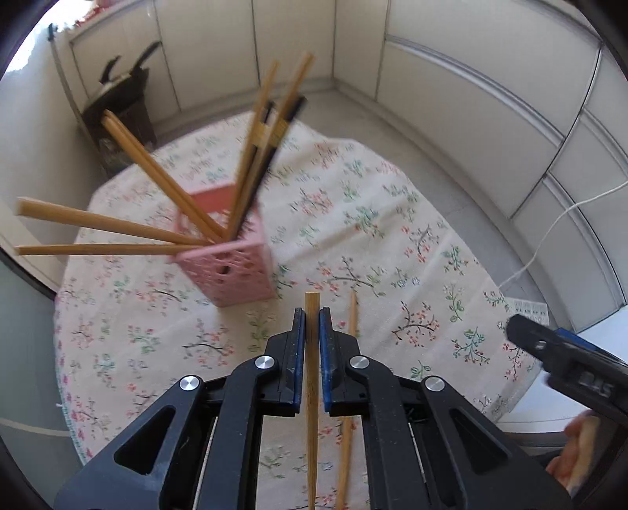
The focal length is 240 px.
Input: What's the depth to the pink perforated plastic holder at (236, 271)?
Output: 0.188 m
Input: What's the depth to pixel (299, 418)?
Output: 0.184 m
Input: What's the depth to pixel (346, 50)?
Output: 0.831 m
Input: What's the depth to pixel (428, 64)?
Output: 0.531 m
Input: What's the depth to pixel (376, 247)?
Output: 0.278 m
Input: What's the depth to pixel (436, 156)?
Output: 0.761 m
